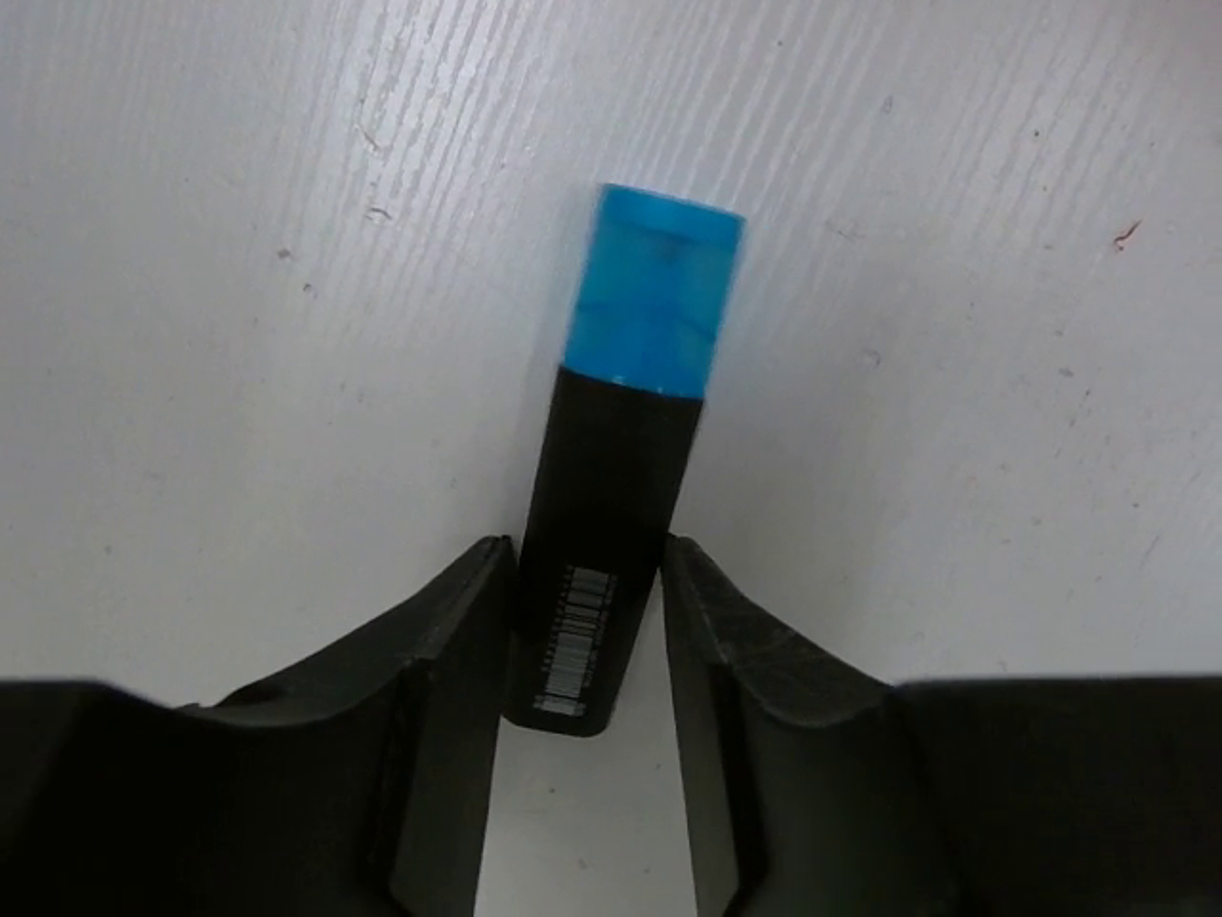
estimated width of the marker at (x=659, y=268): 2.6 cm.
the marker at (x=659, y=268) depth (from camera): 12.3 cm.
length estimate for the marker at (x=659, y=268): 10.1 cm.
